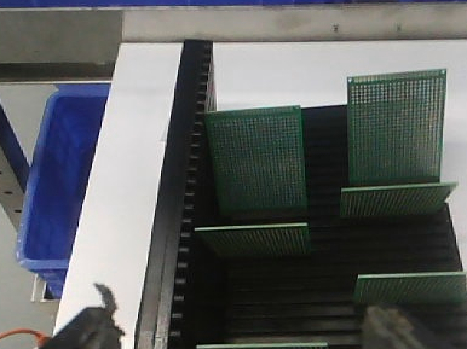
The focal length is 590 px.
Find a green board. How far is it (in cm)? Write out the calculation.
Pixel: (396, 108)
Edge pixels: (347, 128), (442, 128)
Apparent size = 442 - 347 = 95 px
True size: about 6.0 cm
Distance from the camera = focal length * true size / apparent size = 590 * 6.0 / 95 = 37.3 cm
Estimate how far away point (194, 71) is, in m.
0.389
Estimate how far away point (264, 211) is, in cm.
40.2
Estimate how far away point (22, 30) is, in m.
0.551
